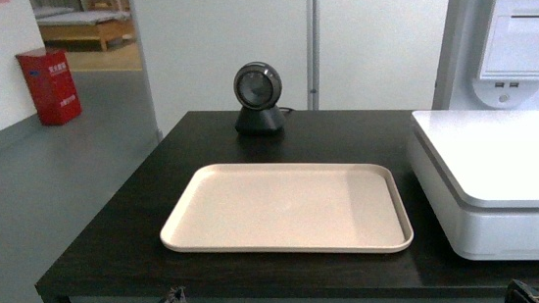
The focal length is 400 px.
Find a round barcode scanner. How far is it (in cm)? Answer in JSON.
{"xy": [257, 79], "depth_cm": 72.8}
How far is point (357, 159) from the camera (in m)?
0.666
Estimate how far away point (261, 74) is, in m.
0.721
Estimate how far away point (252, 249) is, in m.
0.441
